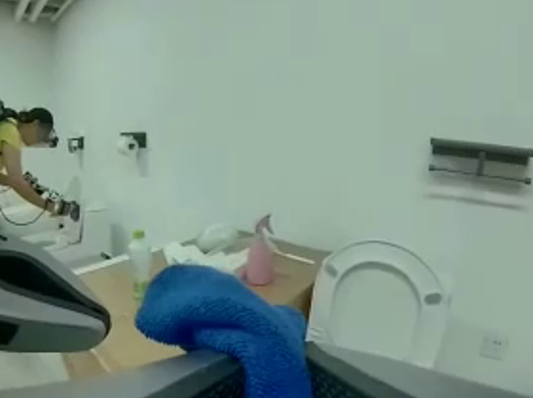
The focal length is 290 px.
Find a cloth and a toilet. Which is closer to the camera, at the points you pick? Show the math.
Cloth: pixel (274, 359), depth ≈ 9.1 cm
Toilet: pixel (378, 298), depth ≈ 72.3 cm
Compare the depths: 9.1 < 72.3
Answer: cloth
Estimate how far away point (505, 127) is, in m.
0.709
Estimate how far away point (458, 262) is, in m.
0.839
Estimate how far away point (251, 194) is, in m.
1.263
